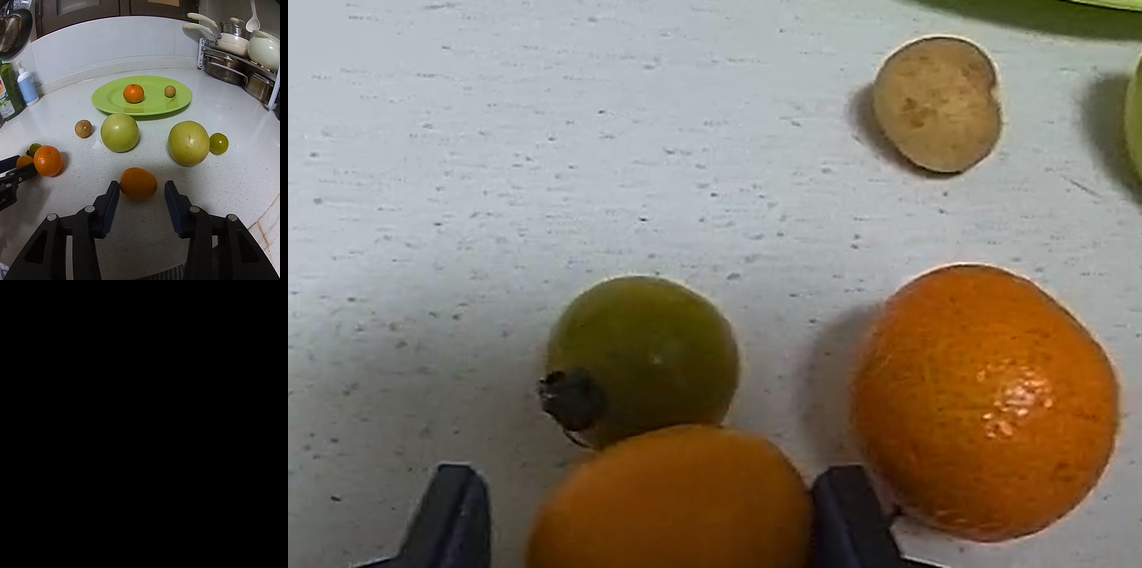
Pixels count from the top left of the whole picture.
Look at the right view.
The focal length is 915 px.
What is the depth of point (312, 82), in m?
0.205
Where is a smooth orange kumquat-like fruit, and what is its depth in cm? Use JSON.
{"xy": [667, 552], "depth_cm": 10.1}
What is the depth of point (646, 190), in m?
0.182
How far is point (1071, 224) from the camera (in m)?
0.177
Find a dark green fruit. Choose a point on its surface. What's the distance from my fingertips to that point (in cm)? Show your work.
Where the fingertips would meet: pixel (646, 495), depth ≈ 13.1 cm
Dark green fruit: pixel (648, 359), depth ≈ 12.8 cm
Ahead = object depth - fingertip depth = 12.8 - 13.1 = -0.3 cm
Right of the fingertips ≈ 0.0 cm
Down from the fingertips ≈ -2.1 cm
Distance = sqrt(ahead^2 + right^2 + down^2) = sqrt((-0.3)^2 + 0.0^2 + (-2.1)^2) = 2.1 cm
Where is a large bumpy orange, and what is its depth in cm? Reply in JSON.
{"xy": [986, 401], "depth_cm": 11.1}
